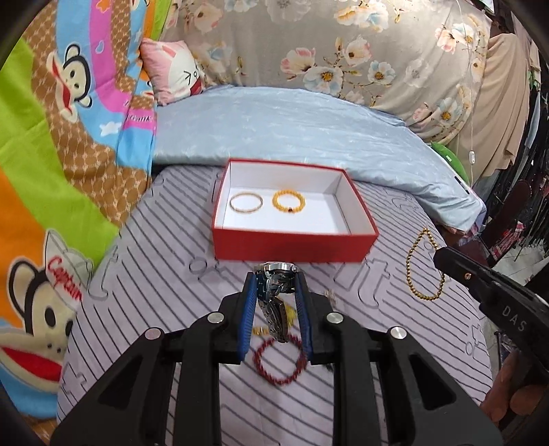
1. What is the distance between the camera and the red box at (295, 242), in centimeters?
Looks like 26.7 centimeters.
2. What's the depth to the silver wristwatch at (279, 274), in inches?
Maybe 4.8 inches.
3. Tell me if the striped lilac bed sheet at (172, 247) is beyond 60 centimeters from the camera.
no
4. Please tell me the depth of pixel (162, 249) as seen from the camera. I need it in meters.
Roughly 0.284 meters.
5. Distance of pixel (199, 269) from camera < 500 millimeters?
yes
